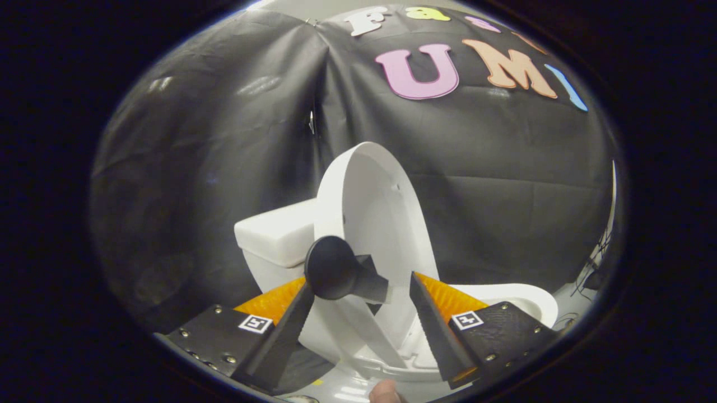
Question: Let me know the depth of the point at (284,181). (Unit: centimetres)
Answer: 48

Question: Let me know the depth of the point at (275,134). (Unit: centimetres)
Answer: 45

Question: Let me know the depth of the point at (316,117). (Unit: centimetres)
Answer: 62

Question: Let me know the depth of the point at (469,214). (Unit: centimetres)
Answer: 54

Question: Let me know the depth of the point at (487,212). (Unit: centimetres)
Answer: 50

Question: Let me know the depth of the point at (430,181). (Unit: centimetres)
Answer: 59

